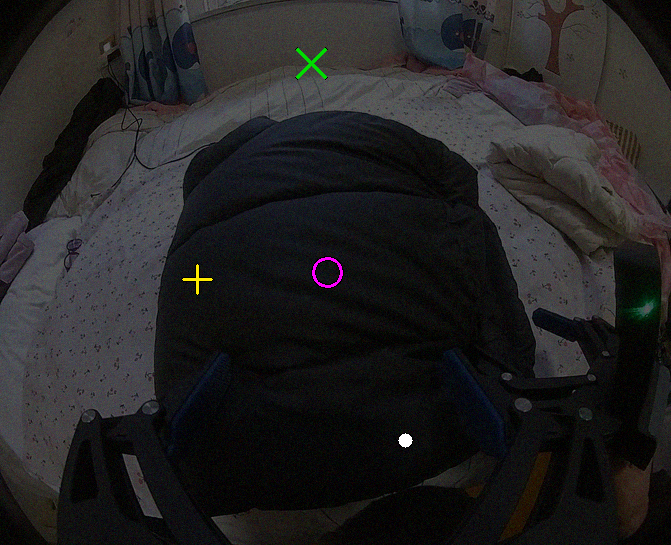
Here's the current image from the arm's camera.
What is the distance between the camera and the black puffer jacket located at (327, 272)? The camera is 12.0 centimetres from the black puffer jacket located at (327, 272).
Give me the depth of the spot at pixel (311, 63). Roughly 76.5 centimetres.
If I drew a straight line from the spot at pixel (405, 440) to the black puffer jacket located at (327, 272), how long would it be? 8.7 centimetres or so.
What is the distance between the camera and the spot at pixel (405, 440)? It's about 9.7 centimetres away.
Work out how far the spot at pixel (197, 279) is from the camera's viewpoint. 12.6 centimetres.
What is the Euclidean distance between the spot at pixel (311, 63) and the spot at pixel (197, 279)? I get 108.9 centimetres.
